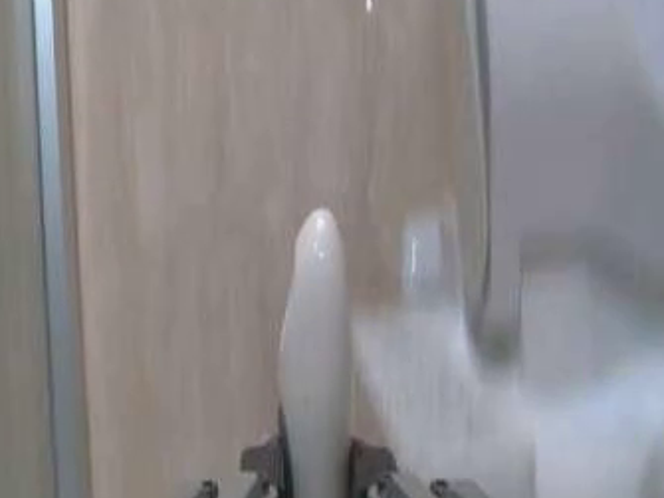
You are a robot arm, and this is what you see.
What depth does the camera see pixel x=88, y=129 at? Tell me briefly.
Depth: 0.755 m.
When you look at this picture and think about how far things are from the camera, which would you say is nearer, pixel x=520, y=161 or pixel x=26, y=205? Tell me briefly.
The nearer one is pixel x=520, y=161.
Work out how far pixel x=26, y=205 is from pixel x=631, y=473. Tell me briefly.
~0.596 m
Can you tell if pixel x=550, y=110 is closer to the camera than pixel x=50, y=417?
Yep.
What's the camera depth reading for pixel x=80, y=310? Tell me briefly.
I'd say 0.732 m.
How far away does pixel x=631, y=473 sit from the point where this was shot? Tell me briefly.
Roughly 0.430 m from the viewpoint.
